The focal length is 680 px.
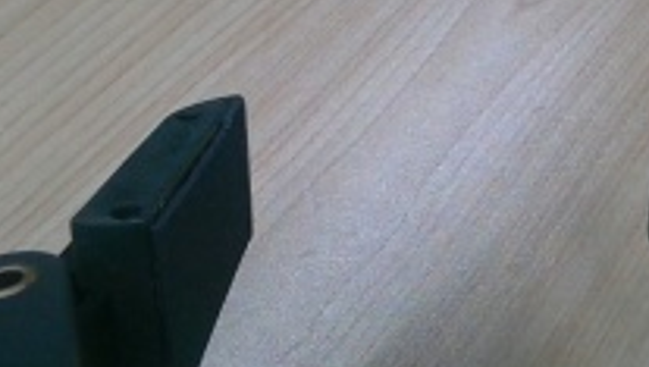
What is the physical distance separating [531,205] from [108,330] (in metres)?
0.094

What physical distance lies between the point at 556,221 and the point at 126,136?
10.3 cm

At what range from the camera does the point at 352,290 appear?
138 millimetres

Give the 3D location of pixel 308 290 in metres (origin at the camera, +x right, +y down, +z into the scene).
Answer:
(-0.003, 0.021, 0.140)

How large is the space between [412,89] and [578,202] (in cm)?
4.7

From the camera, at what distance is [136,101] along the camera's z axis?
175mm

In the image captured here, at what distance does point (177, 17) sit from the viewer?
189mm

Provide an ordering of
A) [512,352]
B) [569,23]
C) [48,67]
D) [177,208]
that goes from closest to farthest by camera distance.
[177,208] → [512,352] → [569,23] → [48,67]

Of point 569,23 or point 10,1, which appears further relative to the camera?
point 10,1

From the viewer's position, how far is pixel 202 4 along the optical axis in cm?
19.1

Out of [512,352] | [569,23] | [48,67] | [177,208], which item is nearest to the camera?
[177,208]

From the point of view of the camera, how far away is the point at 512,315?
0.129 meters

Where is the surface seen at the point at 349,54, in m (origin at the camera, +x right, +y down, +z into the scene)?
(0.007, -0.033, 0.171)

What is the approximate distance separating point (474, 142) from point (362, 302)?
4.4cm

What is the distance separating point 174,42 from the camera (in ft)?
0.605

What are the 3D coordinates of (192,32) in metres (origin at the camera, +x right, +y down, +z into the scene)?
(-0.036, -0.041, 0.185)

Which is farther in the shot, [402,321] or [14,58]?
[14,58]

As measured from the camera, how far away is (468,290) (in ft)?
0.438

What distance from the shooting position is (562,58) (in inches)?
6.20

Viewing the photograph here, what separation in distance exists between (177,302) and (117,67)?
0.122m

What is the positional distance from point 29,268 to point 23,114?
122 mm

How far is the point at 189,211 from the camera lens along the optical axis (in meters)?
0.079

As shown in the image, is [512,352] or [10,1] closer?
[512,352]
